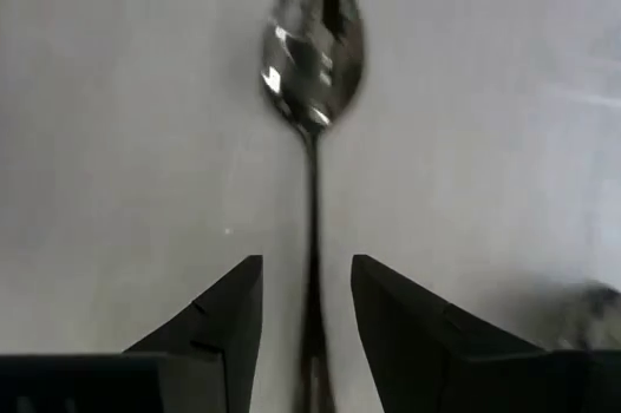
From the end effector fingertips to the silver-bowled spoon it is 74 mm.
